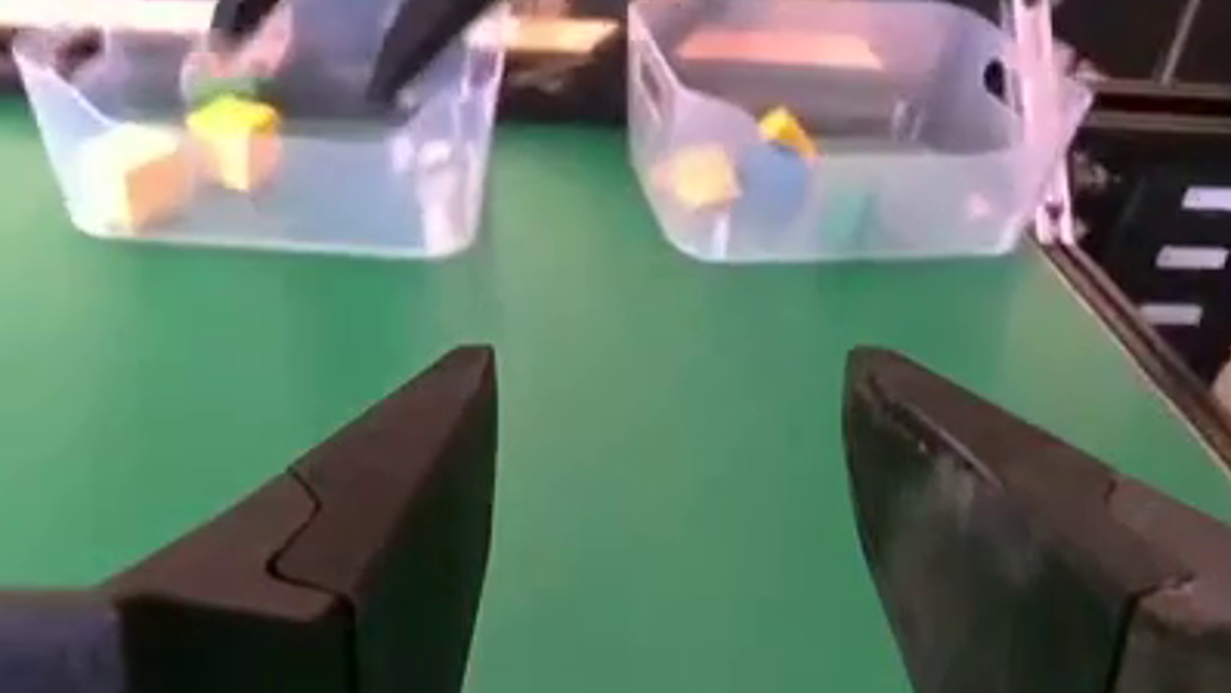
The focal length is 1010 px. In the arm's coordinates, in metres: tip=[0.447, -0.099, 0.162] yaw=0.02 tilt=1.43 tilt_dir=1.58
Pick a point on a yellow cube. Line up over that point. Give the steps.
Yellow cube: at (233, 165)
Where the gripper would land: below the image
Error right in the image ≈ -0.148 m
Error up in the image ≈ 0.284 m
Image right, in the arm's axes = (cos(yaw), sin(yaw)) = (cos(0.02), sin(0.02)) = (1.000, 0.020)
Image up, in the arm's axes = (-sin(yaw), cos(yaw)) = (-0.020, 1.000)
Move = error right * image right + error up * image up = -0.148 * (1.000, 0.020) + 0.284 * (-0.020, 1.000) = (-0.154, 0.281) m
New position = tip + move = (0.447, -0.099) + (-0.154, 0.281) = (0.293, 0.182) m
Length of the move = sqrt((-0.154)^2 + 0.281^2) = 0.320 m
Lined up to begin with (within 0.02 m)? 0.320 >= 0.02, so no
